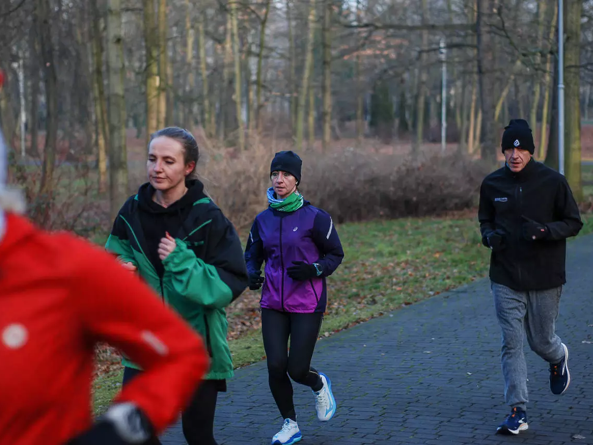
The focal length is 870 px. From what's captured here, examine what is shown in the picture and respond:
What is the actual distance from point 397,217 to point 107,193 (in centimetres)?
862

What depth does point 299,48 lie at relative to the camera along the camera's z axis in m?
50.3

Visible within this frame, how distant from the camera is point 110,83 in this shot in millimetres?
15865

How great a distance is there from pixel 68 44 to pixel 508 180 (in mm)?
20708

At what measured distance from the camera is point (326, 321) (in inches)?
426

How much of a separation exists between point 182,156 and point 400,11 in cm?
3329

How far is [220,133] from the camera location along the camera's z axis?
22883 mm

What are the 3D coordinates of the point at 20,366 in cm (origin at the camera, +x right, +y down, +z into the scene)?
(-56, 29, 176)

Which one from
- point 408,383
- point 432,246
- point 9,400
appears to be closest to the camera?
point 9,400

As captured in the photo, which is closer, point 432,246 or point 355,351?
point 355,351

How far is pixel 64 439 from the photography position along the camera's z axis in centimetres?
187

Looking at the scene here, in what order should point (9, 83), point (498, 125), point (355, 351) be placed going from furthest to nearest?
point (498, 125) → point (9, 83) → point (355, 351)

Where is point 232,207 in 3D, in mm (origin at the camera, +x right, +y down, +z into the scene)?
(-1369, -309, 18459)

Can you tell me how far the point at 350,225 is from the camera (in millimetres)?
22495

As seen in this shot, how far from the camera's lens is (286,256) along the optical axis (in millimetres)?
5664

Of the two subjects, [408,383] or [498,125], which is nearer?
[408,383]

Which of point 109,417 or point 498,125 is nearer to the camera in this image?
point 109,417

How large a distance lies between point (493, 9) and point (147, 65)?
46.2ft

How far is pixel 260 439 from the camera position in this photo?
19.2ft

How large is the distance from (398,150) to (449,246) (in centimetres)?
734

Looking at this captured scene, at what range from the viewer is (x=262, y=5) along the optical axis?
26.3 m

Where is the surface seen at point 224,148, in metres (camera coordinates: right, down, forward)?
(-1.54, -1.58, 18.47)

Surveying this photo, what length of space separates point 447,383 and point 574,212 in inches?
80.3
